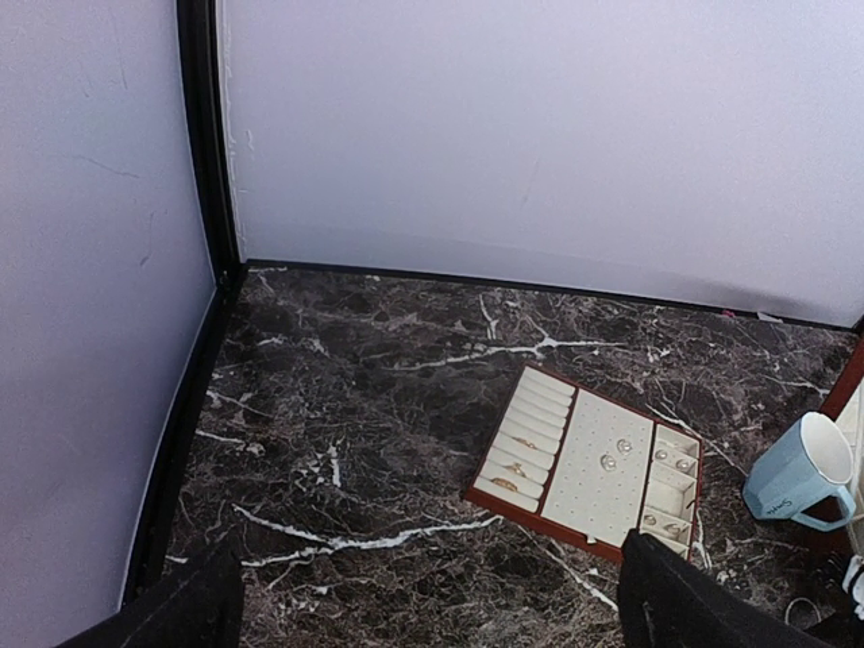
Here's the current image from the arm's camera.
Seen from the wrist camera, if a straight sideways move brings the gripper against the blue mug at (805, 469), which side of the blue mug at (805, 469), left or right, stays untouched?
right
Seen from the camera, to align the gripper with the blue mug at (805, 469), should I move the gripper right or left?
right
